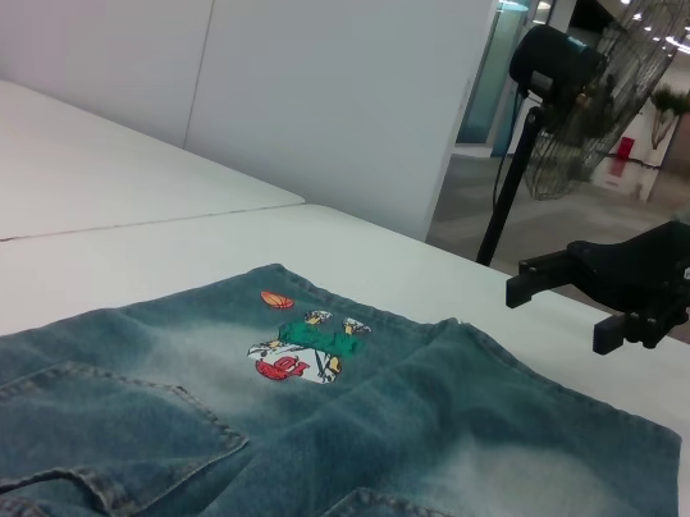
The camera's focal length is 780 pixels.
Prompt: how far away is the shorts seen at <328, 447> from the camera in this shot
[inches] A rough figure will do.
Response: around 15 in

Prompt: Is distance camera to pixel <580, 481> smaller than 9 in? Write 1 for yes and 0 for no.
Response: 0

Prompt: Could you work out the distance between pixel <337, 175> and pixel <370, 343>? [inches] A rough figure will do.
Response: around 20 in

